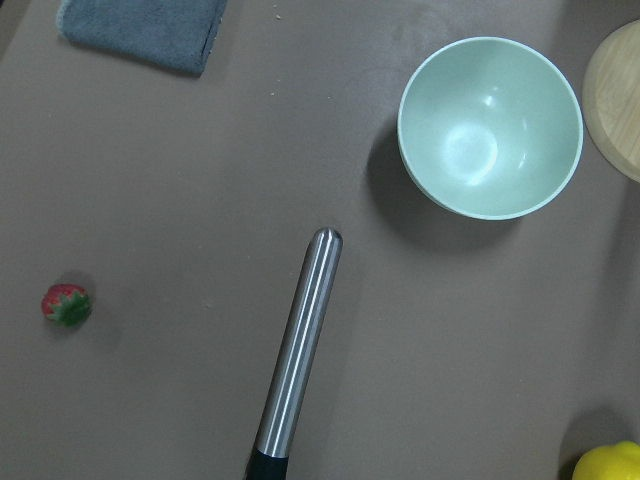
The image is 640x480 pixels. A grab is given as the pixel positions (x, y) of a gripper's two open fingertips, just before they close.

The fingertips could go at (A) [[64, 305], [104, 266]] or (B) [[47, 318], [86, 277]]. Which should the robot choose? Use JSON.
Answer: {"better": "B", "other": "finger_hits_object"}

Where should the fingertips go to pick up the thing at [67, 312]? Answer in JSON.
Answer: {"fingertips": [[70, 270], [72, 340]]}

